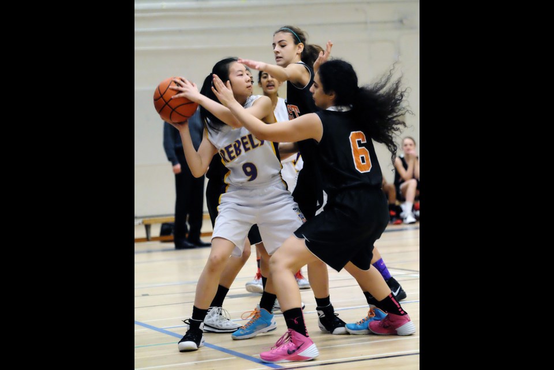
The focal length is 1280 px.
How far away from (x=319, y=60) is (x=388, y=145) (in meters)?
0.85

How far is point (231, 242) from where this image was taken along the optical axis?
6551 mm

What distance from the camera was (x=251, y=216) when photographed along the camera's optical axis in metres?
6.71

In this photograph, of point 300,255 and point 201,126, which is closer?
point 300,255

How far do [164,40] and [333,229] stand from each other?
1938 centimetres

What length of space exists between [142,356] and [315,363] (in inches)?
41.2

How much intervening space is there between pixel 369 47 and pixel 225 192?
775 inches

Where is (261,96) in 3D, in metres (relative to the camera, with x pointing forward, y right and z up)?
(6.77, -0.08, 0.47)

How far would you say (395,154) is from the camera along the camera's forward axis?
6.58 metres

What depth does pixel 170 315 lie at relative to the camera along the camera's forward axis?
8.52 meters

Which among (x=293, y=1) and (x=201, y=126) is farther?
(x=293, y=1)

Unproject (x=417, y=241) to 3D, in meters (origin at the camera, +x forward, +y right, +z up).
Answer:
(16.08, 1.77, -0.72)

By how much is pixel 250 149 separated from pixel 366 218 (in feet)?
3.47

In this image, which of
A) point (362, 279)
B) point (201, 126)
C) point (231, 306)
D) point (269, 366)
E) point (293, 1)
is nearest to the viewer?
point (269, 366)

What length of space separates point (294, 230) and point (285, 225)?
59 mm

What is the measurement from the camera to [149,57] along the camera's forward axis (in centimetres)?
2475

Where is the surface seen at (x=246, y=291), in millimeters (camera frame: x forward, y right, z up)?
(10445, -253, -866)

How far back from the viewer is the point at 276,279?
19.4 ft

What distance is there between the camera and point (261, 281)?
1024 centimetres

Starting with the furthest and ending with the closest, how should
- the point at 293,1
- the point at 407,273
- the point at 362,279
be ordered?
the point at 293,1 > the point at 407,273 > the point at 362,279

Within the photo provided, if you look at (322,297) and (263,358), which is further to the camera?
(322,297)

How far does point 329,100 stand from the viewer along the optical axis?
20.8ft

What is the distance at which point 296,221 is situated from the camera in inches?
262
